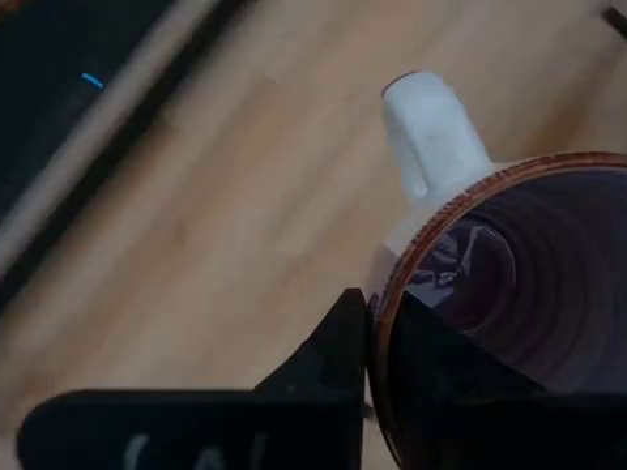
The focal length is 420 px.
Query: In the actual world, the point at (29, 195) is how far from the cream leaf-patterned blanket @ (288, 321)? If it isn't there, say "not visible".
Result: not visible
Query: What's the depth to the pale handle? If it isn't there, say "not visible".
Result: 0.097 metres.
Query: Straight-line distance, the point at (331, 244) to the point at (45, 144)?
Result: 0.238 metres.
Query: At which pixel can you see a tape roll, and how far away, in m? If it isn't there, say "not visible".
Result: not visible
